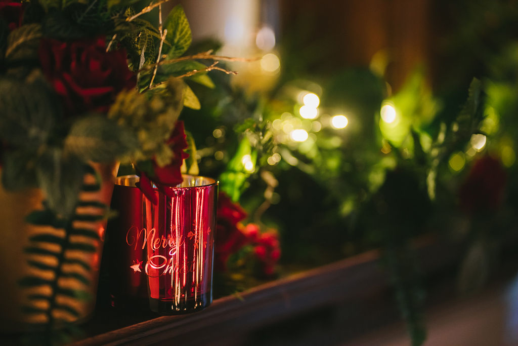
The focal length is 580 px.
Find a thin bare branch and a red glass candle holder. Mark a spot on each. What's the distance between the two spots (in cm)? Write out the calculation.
Thin bare branch: at (199, 56), depth ≈ 41.3 cm
Red glass candle holder: at (165, 245), depth ≈ 40.4 cm
Offset in the image plane ≈ 13.6 cm
Depth offset = 41.3 − 40.4 = 0.9 cm
Distance = √(offset in the image plane² + depth offset²) = √(13.6² + 0.9²) = 13.6 cm
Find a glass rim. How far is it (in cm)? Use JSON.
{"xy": [186, 177], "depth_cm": 46.0}
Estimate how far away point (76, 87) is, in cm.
34.3
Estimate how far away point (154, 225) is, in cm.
40.2
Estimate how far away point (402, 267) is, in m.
0.608
